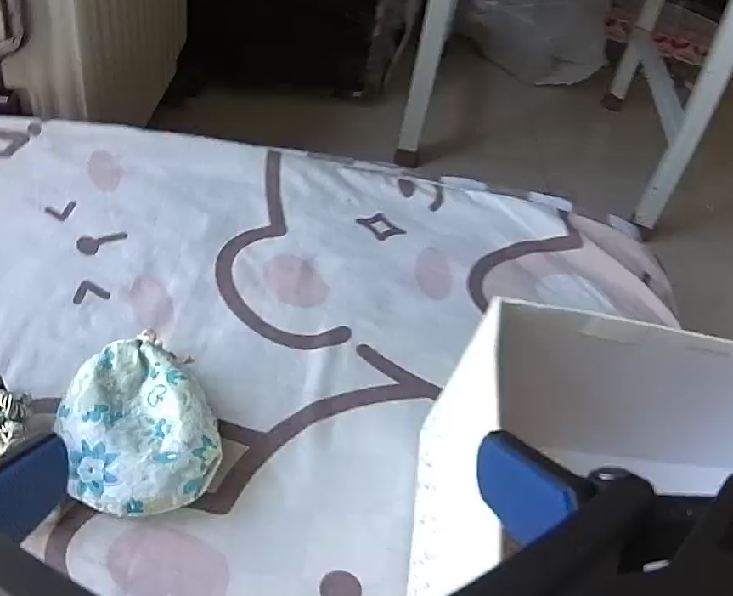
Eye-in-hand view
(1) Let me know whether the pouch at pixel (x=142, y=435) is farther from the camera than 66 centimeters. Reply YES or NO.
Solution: NO
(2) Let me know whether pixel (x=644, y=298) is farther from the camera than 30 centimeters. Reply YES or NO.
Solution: YES
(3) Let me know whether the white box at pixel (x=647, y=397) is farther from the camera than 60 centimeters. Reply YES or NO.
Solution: NO
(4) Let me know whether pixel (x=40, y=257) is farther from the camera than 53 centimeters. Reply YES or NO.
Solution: NO
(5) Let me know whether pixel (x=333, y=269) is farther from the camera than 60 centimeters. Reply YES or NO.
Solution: NO
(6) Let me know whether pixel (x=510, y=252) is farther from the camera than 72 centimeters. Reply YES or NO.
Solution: NO
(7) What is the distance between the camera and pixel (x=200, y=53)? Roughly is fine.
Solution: 84 centimeters
